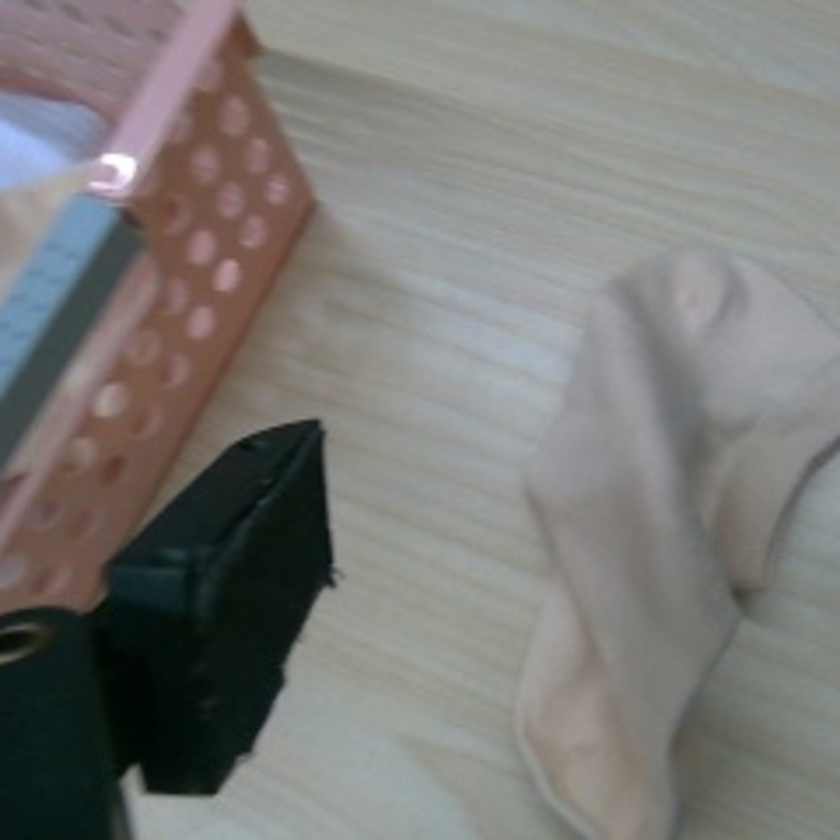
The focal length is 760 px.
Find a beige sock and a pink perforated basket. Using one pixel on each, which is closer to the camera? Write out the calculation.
Beige sock: at (722, 390), depth ≈ 21.0 cm
Pink perforated basket: at (169, 92), depth ≈ 15.4 cm
Comparison: 15.4 < 21.0
Answer: pink perforated basket
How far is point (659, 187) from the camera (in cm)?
23.3
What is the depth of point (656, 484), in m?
0.202
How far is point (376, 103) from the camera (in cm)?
25.3
